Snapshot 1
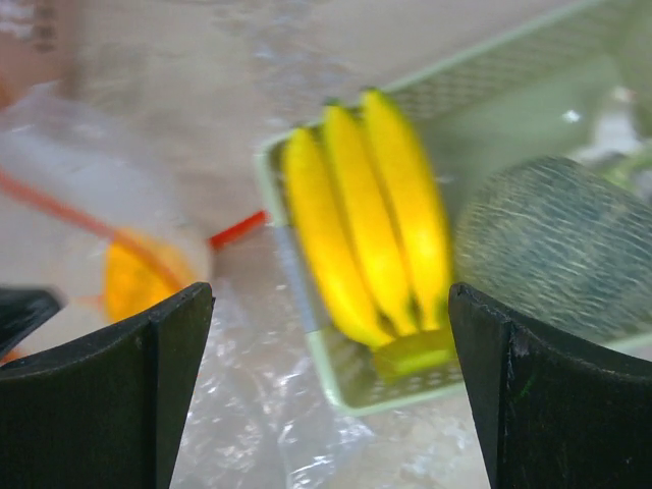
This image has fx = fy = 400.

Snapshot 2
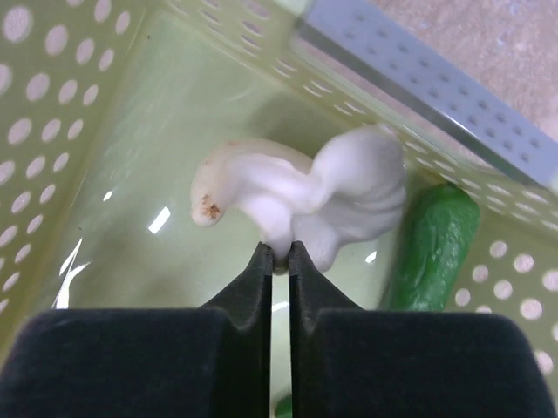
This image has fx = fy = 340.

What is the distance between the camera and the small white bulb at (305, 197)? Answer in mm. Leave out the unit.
139

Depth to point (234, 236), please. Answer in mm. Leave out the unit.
173

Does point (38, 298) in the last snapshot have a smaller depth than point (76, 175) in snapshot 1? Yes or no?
yes

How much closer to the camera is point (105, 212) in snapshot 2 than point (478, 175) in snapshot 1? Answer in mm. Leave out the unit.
173

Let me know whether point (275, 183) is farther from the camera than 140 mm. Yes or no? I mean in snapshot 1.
yes

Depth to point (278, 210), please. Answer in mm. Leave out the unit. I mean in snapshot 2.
142

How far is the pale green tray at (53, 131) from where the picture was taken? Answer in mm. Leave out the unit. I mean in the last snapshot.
121

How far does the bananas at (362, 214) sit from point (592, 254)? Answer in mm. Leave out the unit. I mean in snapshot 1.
134

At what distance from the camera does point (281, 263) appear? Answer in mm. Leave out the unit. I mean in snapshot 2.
125

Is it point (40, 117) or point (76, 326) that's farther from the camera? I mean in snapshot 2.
point (40, 117)

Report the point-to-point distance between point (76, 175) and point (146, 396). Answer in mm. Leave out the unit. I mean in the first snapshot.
449

